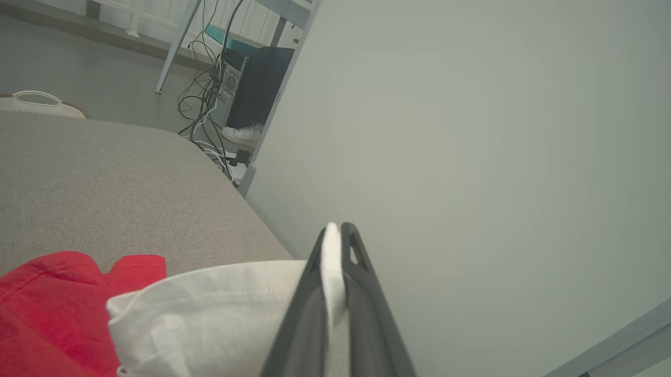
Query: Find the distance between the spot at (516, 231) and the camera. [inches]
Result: Its depth is about 19 in.
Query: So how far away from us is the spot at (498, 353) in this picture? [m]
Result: Maybe 0.50 m.
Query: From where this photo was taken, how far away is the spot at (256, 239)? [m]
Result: 0.47 m or so.
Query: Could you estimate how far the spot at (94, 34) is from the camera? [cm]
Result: Close to 135 cm.
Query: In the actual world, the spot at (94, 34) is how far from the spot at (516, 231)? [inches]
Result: approx 82 in
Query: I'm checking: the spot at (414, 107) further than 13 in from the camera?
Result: yes
